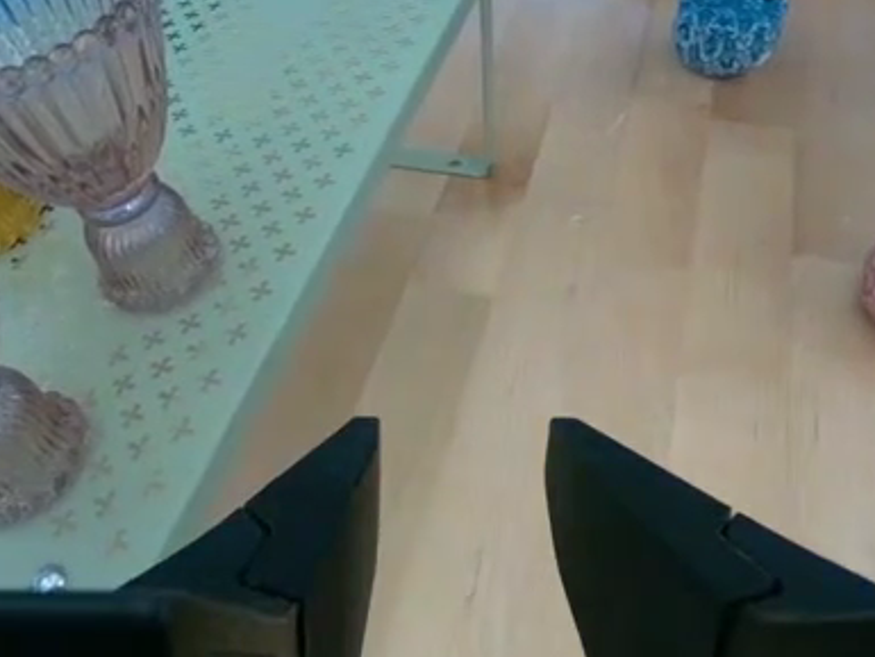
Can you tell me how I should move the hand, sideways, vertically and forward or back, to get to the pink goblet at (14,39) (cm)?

11.1 left, 5.9 up and 11.0 forward

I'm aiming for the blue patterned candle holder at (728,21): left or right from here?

right

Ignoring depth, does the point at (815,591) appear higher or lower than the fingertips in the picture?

lower

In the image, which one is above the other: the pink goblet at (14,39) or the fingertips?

the pink goblet at (14,39)

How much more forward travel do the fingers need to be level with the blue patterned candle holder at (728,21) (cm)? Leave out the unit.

37.4

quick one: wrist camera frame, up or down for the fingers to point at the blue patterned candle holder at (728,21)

up

